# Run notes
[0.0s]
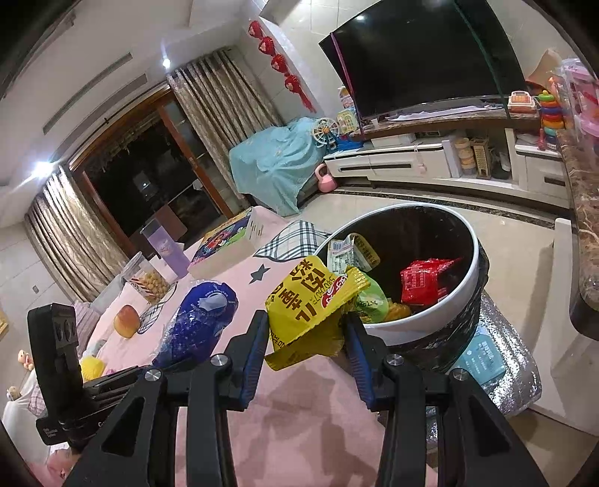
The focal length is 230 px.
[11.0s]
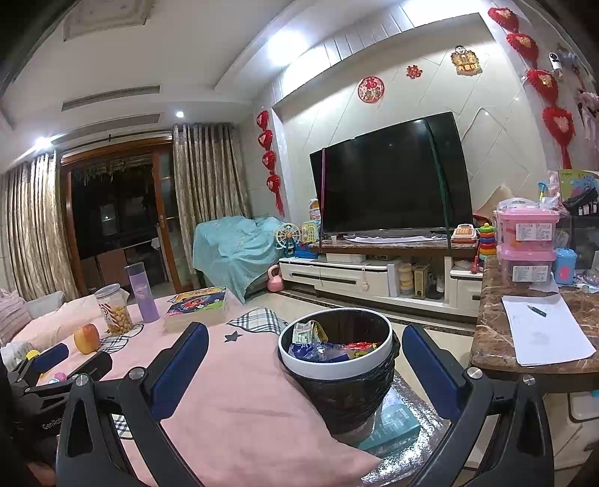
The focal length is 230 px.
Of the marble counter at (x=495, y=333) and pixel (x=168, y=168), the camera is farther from pixel (x=168, y=168).
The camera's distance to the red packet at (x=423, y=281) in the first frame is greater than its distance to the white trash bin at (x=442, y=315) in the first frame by 0.079 metres.
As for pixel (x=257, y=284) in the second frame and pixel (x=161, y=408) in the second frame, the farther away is pixel (x=257, y=284) in the second frame.
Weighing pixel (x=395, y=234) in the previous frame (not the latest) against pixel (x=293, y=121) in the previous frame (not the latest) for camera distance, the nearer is pixel (x=395, y=234) in the previous frame (not the latest).
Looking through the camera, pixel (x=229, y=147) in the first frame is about 2.435 metres away.
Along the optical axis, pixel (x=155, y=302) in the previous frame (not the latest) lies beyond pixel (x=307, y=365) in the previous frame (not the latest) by 0.380 metres.
